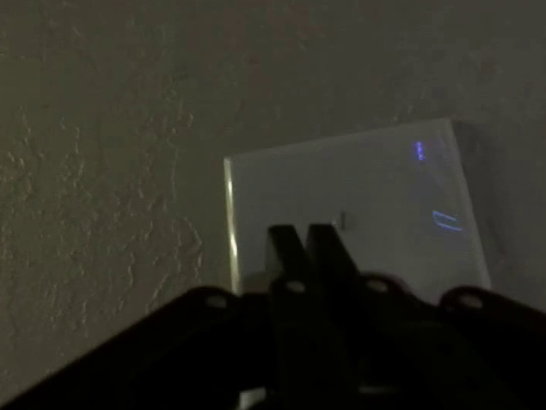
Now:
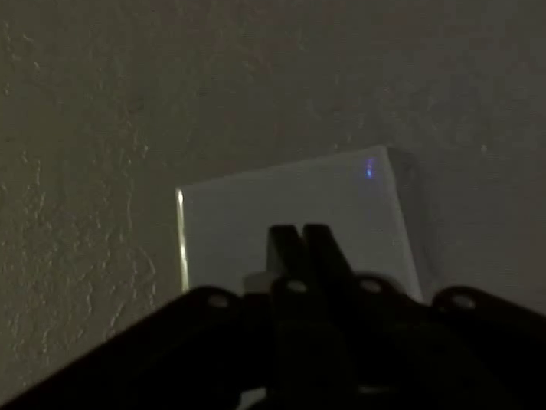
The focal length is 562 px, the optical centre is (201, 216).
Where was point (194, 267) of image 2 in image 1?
[242, 239]
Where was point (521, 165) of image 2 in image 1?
out of view
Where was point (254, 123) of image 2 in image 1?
[307, 93]
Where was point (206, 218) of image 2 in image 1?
[255, 189]
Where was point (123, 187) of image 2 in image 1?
[167, 156]
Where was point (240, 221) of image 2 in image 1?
[292, 194]
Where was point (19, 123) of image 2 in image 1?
[57, 90]
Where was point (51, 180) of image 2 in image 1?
[91, 148]
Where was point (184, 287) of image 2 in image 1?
[231, 260]
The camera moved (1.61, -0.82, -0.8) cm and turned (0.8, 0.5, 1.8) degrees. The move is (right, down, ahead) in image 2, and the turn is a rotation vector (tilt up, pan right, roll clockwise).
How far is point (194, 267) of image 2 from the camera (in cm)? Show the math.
Match in image 1: (242, 239)
Lens distortion: small
With the camera's turn undone = (242, 239) rotated by (-0.8, -0.5, -1.8) degrees = (238, 246)
Shift in x = 238 − 194 = 44 px
Pixels from centre = 238 − 201 = 37 px
Depth = (focal length × move right − pixels from centre × move ahead) ÷ shift = (562 × 1.61 − 37 × (-0.8)) ÷ 44 = (904.82 − (-29.6)) ÷ 44 = 934.42 ÷ 44 = 21.2 cm
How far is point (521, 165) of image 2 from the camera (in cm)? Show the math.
Match in image 1: out of view, so can't triangulate
Depth by eye ≈ 18.7 cm
